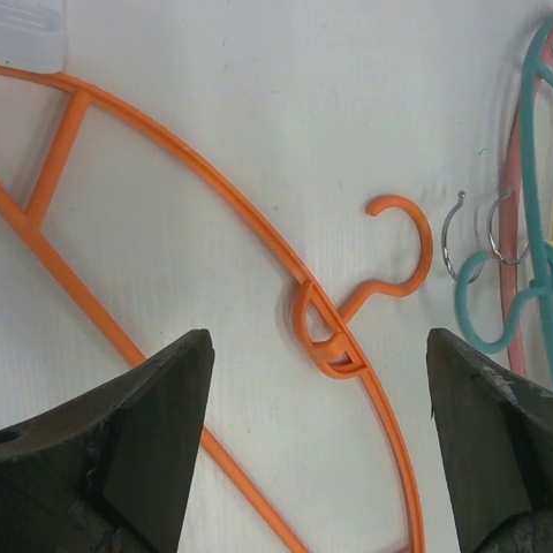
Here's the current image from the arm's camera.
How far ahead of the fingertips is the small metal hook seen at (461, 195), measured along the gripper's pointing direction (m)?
0.152 m

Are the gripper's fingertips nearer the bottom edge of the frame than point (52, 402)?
no

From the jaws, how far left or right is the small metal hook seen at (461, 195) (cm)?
right: 8.7 cm

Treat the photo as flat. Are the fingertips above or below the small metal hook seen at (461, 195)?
below

